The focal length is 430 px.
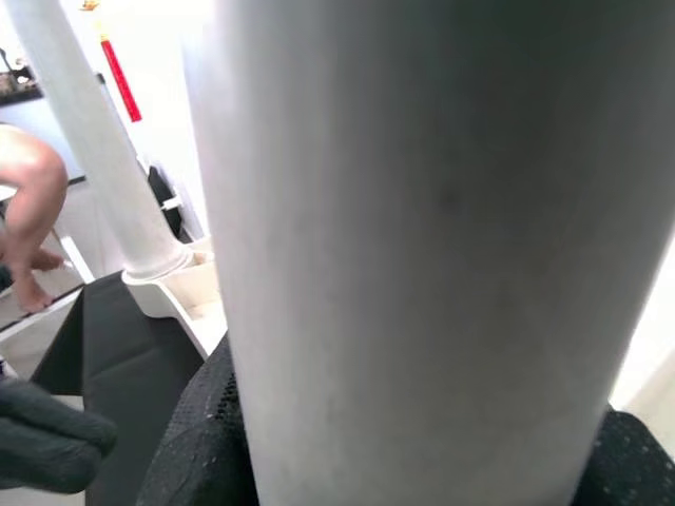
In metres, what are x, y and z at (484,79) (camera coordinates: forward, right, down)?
(0.042, 0.014, -0.017)

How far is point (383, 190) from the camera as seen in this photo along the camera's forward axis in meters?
0.047

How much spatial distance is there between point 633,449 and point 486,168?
0.173 ft

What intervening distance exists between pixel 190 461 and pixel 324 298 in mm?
32

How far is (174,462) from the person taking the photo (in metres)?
0.061

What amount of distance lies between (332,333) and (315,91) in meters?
0.029

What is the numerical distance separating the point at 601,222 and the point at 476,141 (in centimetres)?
1.7

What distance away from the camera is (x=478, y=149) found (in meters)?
0.044

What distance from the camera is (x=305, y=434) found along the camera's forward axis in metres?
0.062

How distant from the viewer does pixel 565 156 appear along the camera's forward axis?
44mm

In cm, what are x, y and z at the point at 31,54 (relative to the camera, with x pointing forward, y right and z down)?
(42.7, -31.2, -19.8)

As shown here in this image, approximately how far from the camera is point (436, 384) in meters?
0.054

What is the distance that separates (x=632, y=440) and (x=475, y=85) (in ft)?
0.199

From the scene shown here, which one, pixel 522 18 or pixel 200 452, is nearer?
pixel 522 18

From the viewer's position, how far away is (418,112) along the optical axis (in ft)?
0.145

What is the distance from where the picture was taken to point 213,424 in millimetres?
65

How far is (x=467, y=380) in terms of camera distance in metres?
0.054

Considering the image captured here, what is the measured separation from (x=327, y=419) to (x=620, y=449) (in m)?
0.046

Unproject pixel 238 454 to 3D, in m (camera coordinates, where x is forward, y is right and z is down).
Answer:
(0.064, -0.015, 0.031)
